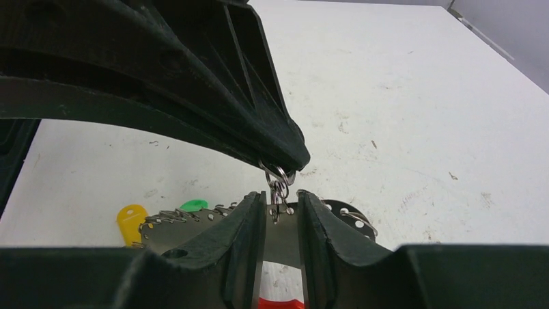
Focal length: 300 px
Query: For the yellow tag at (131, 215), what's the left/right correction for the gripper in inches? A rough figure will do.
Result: 5 in left.
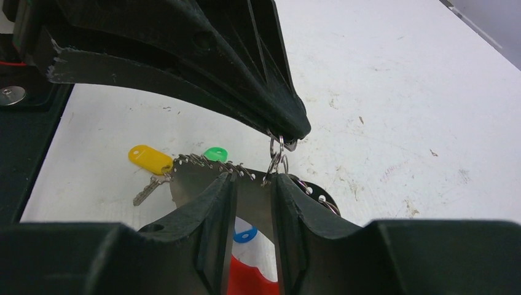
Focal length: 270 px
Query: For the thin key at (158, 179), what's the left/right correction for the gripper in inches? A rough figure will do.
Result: 4 in left.
